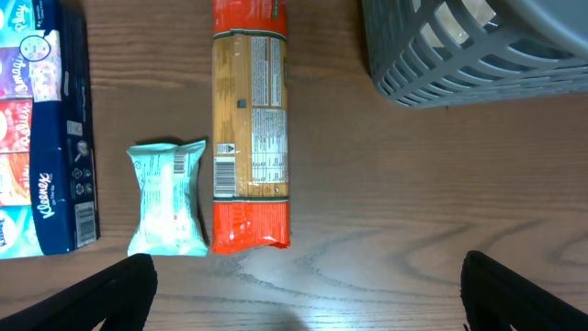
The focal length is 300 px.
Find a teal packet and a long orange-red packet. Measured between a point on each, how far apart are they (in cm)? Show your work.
Teal packet: at (168, 233), depth ≈ 31.9 cm
Long orange-red packet: at (250, 96), depth ≈ 31.9 cm
Offset across the image ≈ 17.2 cm
Depth offset = 31.9 − 31.9 = 0.0 cm
Total distance = √(offset across the image² + depth offset²) = √(17.2² + 0.0²) = 17.2 cm
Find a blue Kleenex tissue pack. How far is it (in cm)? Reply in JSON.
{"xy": [48, 183], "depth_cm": 29.4}
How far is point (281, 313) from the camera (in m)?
0.35
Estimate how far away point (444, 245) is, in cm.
35.8
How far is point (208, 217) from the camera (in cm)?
34.9
